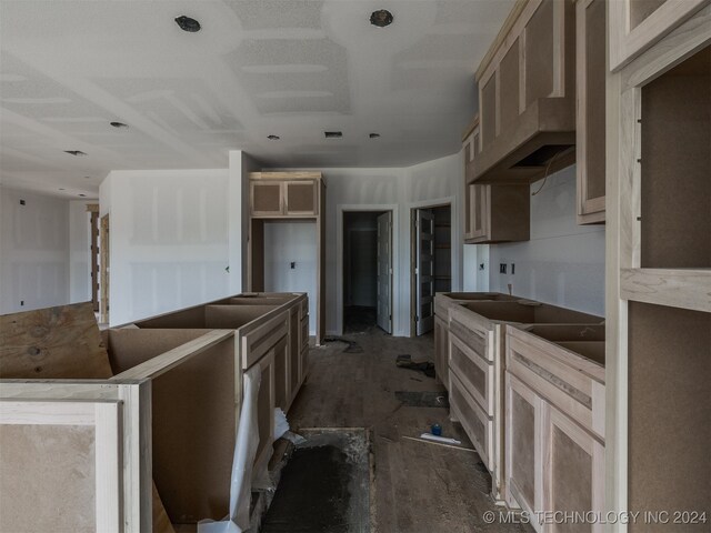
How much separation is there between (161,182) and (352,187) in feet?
10.2

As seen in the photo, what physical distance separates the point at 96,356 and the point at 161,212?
4875 millimetres

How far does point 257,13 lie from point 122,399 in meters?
2.08

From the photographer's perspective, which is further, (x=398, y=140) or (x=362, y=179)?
(x=362, y=179)

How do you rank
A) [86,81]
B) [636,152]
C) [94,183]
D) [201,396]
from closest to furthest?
1. [636,152]
2. [201,396]
3. [86,81]
4. [94,183]

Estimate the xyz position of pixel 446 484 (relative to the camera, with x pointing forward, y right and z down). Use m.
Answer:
(1.84, 0.50, 1.20)

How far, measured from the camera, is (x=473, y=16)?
1932mm

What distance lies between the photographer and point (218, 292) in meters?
5.54

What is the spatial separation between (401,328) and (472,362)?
3243mm

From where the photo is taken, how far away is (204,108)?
3.14m

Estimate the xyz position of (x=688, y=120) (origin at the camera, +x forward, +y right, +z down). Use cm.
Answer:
(78, 78, -34)

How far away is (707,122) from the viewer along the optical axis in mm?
776

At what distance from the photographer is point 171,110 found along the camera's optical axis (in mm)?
3193

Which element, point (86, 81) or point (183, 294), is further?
point (183, 294)

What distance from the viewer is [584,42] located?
1.40 meters

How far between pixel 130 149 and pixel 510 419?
510 centimetres

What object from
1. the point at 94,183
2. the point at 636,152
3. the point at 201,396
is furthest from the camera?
the point at 94,183

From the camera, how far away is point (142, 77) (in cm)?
260

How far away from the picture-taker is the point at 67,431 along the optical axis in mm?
783

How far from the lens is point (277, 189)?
180 inches

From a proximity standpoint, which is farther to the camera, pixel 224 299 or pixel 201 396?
pixel 224 299

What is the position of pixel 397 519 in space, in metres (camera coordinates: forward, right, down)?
(1.60, 0.20, 1.21)

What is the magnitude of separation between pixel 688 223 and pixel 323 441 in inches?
85.8
